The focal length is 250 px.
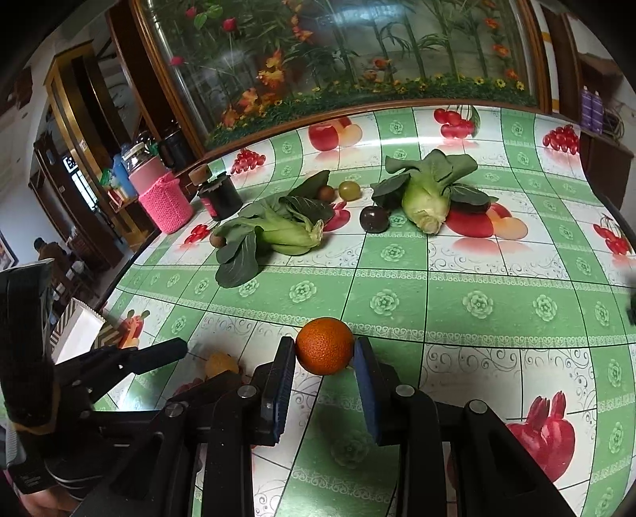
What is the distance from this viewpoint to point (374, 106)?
819mm

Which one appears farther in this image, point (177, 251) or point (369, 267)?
point (177, 251)

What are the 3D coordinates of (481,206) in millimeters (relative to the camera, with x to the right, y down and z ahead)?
(150, -70, 183)

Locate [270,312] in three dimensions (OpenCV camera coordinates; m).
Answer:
(-0.040, 0.024, 0.195)

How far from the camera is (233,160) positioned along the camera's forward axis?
1.453 feet

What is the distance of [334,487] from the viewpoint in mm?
97

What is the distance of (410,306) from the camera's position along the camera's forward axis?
16.2 centimetres

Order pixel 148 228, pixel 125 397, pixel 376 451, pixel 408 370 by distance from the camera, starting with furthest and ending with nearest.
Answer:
pixel 148 228 > pixel 125 397 > pixel 408 370 > pixel 376 451

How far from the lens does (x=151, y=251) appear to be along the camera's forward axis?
0.388m

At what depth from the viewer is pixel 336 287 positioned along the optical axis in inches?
7.60

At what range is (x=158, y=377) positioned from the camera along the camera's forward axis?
0.180m

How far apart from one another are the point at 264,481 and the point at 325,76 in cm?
126.0

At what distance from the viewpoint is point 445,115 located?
0.841 feet

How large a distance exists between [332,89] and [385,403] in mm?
1198

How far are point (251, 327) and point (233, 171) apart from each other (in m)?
0.398

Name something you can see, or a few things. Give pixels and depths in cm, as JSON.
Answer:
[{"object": "dark plum", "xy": [373, 219], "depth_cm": 21.5}, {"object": "brown fruit", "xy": [326, 192], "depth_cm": 27.5}, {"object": "green-yellow fruit", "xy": [350, 190], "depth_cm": 26.6}]

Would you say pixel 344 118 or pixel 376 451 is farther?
pixel 344 118

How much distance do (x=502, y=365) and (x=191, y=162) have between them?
5.016 feet
